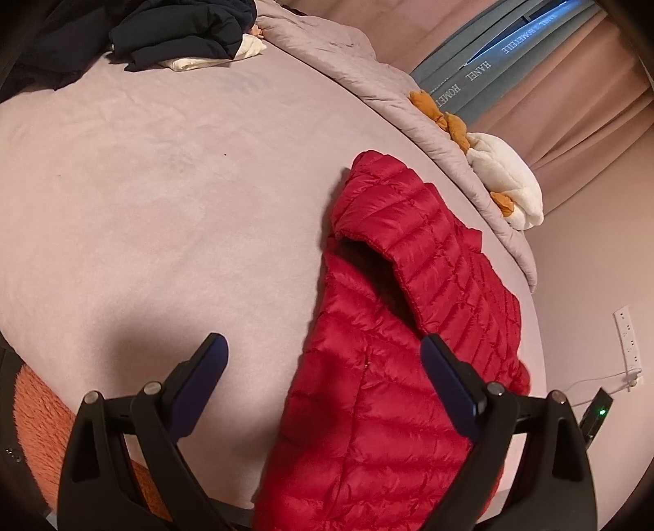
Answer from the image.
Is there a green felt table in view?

nope

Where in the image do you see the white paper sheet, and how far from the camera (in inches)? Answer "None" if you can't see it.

None

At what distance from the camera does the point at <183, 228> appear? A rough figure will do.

7 inches

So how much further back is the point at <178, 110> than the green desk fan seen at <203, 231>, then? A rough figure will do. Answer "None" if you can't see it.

None

